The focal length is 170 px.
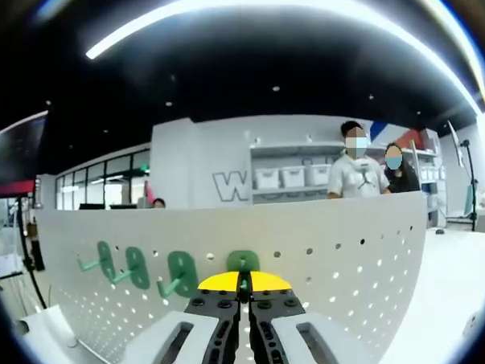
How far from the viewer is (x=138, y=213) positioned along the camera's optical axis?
131mm

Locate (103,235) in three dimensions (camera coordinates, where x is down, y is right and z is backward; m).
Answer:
(0.055, -0.151, -0.132)

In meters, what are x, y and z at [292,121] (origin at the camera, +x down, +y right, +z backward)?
(-1.038, 0.843, -2.702)

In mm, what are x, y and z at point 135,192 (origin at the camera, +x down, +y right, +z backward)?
(224, -2466, -3379)

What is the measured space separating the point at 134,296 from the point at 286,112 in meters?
3.080

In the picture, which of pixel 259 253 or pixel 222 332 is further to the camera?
pixel 259 253

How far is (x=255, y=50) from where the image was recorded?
1532 mm

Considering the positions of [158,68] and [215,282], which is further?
[158,68]

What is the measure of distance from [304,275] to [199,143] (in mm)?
2921

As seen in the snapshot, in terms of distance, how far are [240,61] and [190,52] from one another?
0.611 metres

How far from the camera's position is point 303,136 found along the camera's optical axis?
2.653 metres

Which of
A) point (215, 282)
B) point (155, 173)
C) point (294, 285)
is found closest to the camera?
point (215, 282)

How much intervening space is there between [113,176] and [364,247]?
4.824m

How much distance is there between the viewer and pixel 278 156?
2538 millimetres

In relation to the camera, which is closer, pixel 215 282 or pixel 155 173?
pixel 215 282

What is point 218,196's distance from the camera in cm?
268.4

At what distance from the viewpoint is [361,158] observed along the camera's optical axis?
3.478 feet

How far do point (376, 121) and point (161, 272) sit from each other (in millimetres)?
4021

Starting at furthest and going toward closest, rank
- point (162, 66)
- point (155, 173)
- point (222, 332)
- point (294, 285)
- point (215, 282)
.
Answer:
point (155, 173)
point (162, 66)
point (294, 285)
point (215, 282)
point (222, 332)

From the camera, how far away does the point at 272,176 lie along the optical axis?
6.620 ft

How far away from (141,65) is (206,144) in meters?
1.727

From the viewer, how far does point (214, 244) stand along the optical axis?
0.123 m

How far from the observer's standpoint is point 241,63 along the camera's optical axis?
5.743ft
